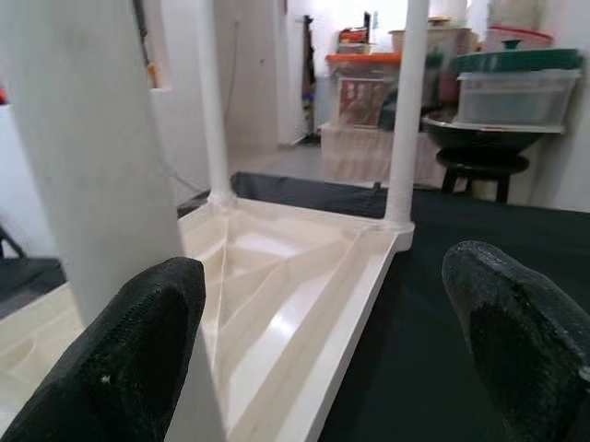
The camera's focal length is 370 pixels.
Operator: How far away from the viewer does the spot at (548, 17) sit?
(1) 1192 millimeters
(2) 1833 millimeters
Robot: (1)
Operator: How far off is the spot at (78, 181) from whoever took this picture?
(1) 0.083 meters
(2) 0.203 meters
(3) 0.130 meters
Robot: (1)
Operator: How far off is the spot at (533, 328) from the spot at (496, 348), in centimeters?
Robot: 1.3 centimeters
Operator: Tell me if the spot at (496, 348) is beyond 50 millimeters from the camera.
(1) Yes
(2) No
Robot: (1)
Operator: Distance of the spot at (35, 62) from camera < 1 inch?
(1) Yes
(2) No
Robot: (2)
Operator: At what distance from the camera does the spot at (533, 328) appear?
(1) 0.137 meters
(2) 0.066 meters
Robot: (2)
